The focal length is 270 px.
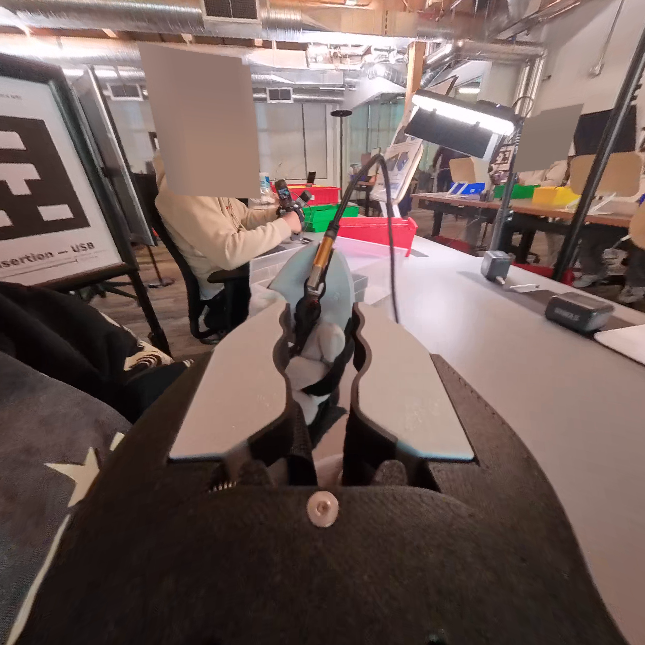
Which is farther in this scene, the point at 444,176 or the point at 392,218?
the point at 444,176

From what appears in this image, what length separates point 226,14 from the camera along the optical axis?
323.1 cm

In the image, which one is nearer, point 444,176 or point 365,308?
point 365,308

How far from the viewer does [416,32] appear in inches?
152.64

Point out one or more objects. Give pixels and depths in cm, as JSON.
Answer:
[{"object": "easel", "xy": [45, 174], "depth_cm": 40.9}, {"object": "red bin", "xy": [377, 230], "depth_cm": 91.9}, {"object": "small grey block", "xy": [495, 265], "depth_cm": 68.8}, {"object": "lamp", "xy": [460, 118], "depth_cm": 72.9}, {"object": "white table", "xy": [488, 366], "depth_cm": 40.8}, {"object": "dark grey hub-like box", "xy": [579, 310], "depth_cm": 47.3}]

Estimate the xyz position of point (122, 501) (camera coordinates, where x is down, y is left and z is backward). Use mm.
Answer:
(36, 40, -54)

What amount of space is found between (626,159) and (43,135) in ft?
7.471

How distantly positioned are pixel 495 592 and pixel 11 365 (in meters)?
0.313

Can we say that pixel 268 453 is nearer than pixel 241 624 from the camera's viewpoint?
No

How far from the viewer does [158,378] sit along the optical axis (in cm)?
31.8

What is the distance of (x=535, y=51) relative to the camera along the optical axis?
409.3 centimetres

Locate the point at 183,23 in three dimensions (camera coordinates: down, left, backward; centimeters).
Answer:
(-369.4, 171.7, -334.5)

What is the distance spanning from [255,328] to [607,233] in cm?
212.3

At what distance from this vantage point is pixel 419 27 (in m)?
3.854

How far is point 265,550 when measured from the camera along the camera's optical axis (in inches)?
1.75

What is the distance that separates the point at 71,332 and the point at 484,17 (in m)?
6.280

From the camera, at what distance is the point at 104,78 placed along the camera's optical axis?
14.880ft

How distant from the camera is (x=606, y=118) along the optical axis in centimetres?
137.5
